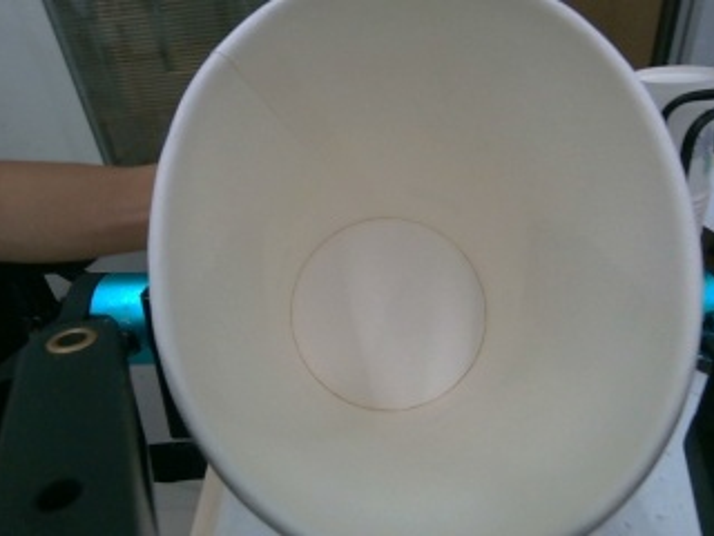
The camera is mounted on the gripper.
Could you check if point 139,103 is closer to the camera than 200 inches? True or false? True
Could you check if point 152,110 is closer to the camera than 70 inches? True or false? False
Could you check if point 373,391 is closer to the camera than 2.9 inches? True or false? False
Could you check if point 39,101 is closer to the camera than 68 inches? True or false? False
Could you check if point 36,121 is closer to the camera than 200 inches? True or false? True
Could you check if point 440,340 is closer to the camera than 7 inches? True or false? True
